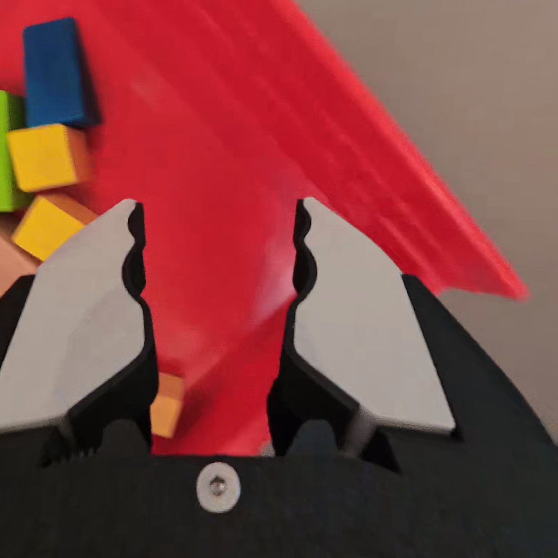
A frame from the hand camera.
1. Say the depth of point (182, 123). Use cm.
About 20.2 centimeters from the camera.
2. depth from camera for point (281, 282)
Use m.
Somewhere near 0.243 meters.
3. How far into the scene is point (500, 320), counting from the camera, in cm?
Somewhere near 28.2 centimeters.
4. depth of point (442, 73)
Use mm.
It's roughly 225 millimeters from the lens.
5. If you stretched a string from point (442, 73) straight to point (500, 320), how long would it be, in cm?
Roughly 16.6 centimeters.
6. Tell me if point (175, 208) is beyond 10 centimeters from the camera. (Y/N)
Y
